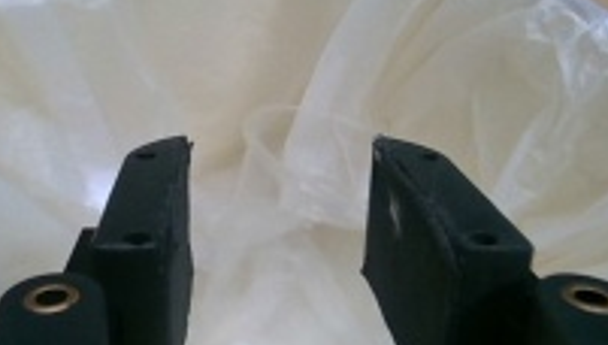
Roughly how far is pixel x=234, y=34 from pixel x=588, y=89 in the actual scene? No need to be exact. About 0.10 meters
Is pixel x=406, y=52 more than 0.09 meters from where the picture was taken? Return a boolean. True
Roughly how much farther back than pixel x=582, y=252 is pixel x=237, y=334? No need to be exact. About 0.06 meters
